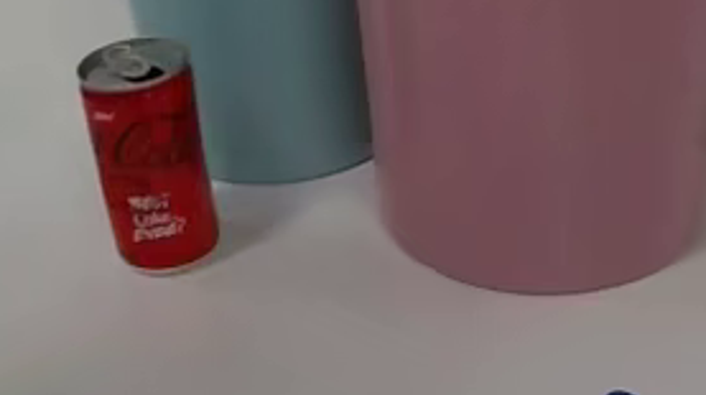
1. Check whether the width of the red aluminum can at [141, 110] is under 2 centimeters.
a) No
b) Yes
a
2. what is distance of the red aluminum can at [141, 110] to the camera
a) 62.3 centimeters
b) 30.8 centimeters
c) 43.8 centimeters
c
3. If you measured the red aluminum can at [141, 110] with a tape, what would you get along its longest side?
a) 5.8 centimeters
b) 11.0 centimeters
b
